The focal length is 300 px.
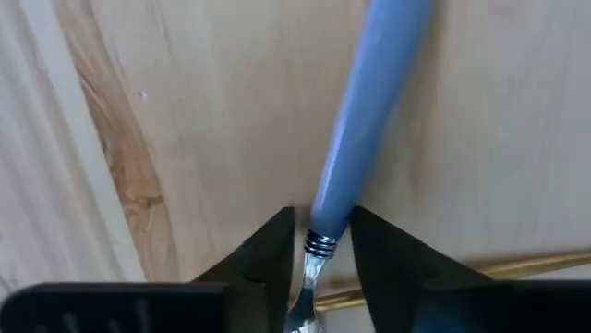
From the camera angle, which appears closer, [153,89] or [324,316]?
[153,89]

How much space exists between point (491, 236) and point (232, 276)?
10.0cm

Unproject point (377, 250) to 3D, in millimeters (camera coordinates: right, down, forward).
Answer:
(21, 21, 79)

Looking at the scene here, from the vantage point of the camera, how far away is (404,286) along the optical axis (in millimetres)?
65

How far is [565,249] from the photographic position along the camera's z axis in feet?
0.374

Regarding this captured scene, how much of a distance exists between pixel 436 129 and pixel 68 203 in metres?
0.124

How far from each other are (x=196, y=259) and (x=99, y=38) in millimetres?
76

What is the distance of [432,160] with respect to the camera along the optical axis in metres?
0.101

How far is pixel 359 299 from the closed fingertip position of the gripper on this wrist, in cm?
3.2

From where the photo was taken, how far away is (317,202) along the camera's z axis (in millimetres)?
98

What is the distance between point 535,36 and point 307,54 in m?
0.072

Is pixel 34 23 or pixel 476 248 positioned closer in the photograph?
pixel 34 23

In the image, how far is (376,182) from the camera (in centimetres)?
10.2

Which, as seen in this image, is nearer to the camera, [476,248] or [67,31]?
[67,31]

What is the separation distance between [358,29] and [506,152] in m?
0.066

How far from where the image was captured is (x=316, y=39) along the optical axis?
89mm

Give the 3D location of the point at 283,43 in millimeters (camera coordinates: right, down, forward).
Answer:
(-4, -37, 89)

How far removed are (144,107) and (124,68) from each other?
0.040 feet

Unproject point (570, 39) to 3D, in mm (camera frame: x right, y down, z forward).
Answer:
(86, -41, 93)

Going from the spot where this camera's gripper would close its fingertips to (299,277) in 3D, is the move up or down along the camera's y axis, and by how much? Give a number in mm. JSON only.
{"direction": "down", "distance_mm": 20}

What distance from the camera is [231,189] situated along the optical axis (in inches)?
3.93

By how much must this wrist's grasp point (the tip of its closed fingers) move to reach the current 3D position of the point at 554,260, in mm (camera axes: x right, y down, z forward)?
(90, 16, 5)

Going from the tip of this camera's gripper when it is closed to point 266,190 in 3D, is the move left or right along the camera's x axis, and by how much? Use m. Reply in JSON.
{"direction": "left", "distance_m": 0.021}

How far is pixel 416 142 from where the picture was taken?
0.099 metres

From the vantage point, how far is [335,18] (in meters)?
0.088
